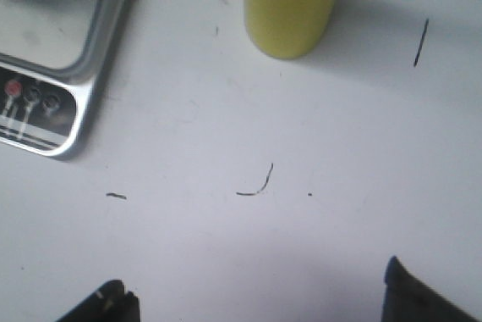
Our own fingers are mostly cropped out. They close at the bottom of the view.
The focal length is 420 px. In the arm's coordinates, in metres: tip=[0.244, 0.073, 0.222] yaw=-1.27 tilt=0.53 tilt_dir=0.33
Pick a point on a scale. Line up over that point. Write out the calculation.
Scale: pixel (45, 47)
Spot straight below the gripper: (264, 280)
Offset right in the picture ≈ -0.147 m
Offset up in the picture ≈ 0.161 m
Picture right, in the arm's axes = (cos(yaw), sin(yaw)) = (cos(-1.27), sin(-1.27)) = (0.296, -0.955)
Picture up, in the arm's axes = (-sin(yaw), cos(yaw)) = (0.955, 0.296)
Move = offset right · picture right + offset up · picture up = -0.147 · (0.296, -0.955) + 0.161 · (0.955, 0.296) = (0.110, 0.188) m
New position = tip + move = (0.244, 0.073) + (0.110, 0.188) = (0.354, 0.261) m
Distance to move = √(0.110² + 0.188²) = 0.218 m
Already lined up (within 0.02 m)? 0.218 ≥ 0.02, so no
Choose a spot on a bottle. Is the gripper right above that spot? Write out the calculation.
Bottle: pixel (285, 29)
Spot straight below the gripper: (264, 280)
Offset right in the picture ≈ 0.018 m
Offset up in the picture ≈ 0.163 m
Picture right, in the arm's axes = (cos(yaw), sin(yaw)) = (cos(-1.27), sin(-1.27)) = (0.296, -0.955)
Picture up, in the arm's axes = (-sin(yaw), cos(yaw)) = (0.955, 0.296)
Move = offset right · picture right + offset up · picture up = 0.018 · (0.296, -0.955) + 0.163 · (0.955, 0.296) = (0.161, 0.031) m
New position = tip + move = (0.244, 0.073) + (0.161, 0.031) = (0.405, 0.104) m
Distance to move = √(0.161² + 0.031²) = 0.164 m
Lined up (within 0.02 m)? 0.164 ≥ 0.02, so no
